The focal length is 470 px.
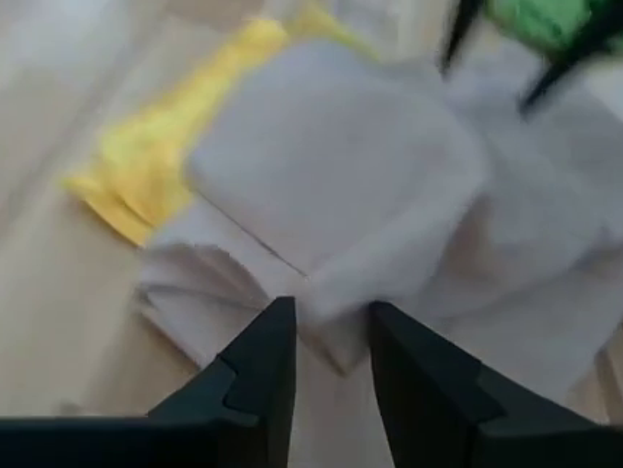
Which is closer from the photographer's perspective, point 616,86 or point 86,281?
point 86,281

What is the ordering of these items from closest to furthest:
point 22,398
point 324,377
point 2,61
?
point 22,398 → point 324,377 → point 2,61

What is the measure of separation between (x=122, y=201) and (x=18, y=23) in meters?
0.129

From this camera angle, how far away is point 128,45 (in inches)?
9.02

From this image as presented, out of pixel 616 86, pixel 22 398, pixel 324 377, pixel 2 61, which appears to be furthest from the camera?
pixel 616 86

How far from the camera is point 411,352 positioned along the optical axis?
0.259 feet

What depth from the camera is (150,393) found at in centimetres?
13.2

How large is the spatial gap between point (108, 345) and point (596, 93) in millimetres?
323

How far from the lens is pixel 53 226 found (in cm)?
15.7

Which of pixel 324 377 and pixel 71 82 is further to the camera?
pixel 71 82

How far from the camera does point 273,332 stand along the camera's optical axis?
0.275 ft

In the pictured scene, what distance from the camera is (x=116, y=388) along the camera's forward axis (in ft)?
0.427

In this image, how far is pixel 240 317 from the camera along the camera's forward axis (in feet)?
0.506

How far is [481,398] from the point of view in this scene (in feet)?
0.211

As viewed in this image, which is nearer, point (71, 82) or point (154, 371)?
point (154, 371)

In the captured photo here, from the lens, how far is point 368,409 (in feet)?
0.478

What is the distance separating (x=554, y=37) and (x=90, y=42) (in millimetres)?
300

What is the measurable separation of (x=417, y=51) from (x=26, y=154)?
0.748ft

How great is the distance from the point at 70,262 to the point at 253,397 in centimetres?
11.5

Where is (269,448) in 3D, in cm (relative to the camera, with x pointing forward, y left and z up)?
(6.2, 0.6, -2.9)

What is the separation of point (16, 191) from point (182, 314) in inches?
3.06

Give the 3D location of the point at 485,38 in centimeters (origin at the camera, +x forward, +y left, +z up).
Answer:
(32.6, -11.9, 13.4)

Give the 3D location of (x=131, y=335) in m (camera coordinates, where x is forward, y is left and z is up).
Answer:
(0.141, 0.055, -0.031)
